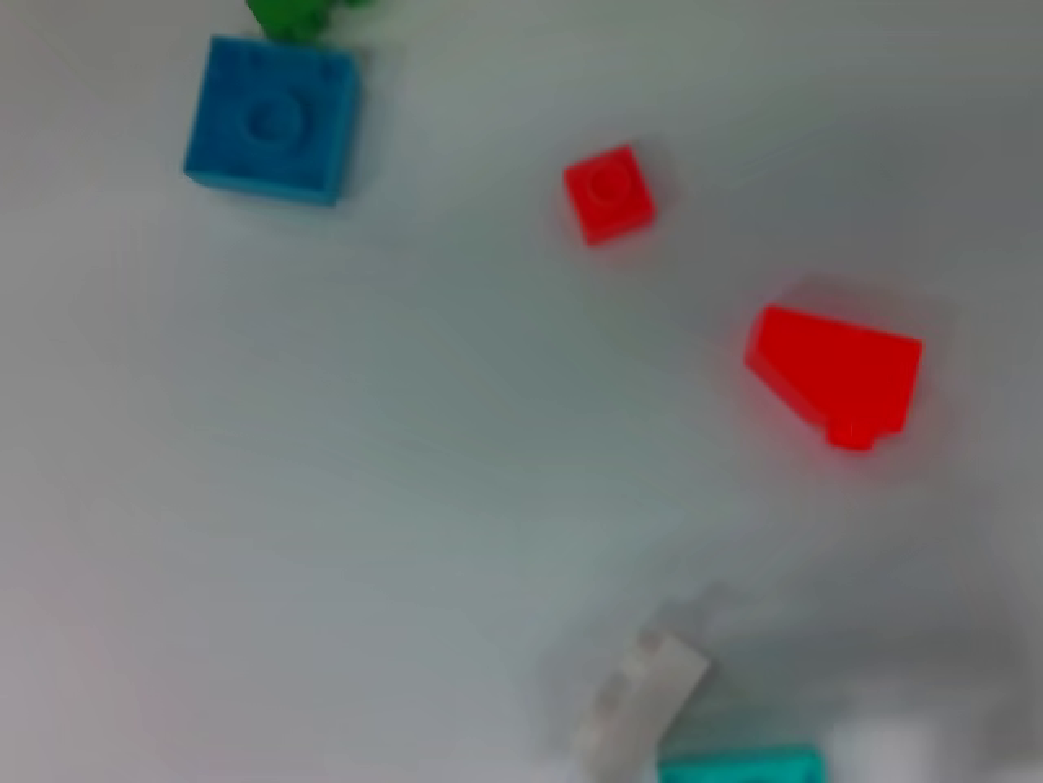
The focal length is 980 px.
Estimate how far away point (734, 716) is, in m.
0.207
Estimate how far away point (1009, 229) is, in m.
0.219
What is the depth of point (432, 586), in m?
0.212
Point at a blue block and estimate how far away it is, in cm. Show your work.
Position in the image: (272, 119)
Edges: (198, 105), (354, 131)
Size in the image = √((354 - 198)² + (131 - 105)²) = 158 px
True size ≈ 3.4 cm
Distance from the camera = focal length × true size / size in the image = 980 × 3.4 / 158 = 21.1 cm
